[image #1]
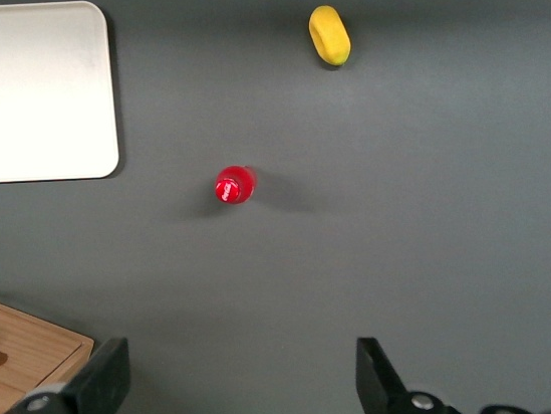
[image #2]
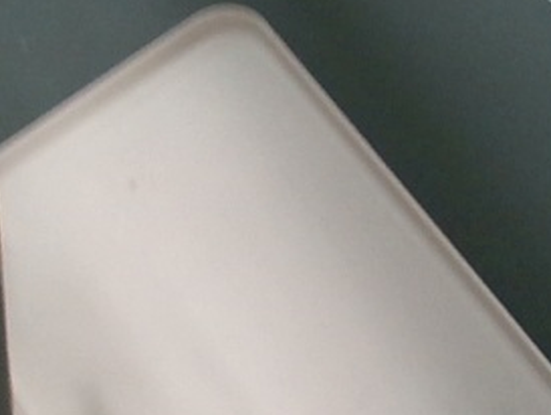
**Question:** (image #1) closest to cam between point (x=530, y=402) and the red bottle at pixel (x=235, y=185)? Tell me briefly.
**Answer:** Pretty sure it's the red bottle at pixel (x=235, y=185).

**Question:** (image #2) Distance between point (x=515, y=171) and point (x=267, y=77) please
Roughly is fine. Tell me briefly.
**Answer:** Looks like 17 cm.

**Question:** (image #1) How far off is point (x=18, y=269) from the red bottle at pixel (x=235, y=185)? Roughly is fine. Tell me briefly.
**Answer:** Approximately 43 cm.

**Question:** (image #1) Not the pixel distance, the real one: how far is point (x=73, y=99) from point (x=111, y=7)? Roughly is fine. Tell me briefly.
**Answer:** Close to 15 cm.

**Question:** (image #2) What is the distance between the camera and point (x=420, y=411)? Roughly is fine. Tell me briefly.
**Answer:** Estimated at 43 cm.

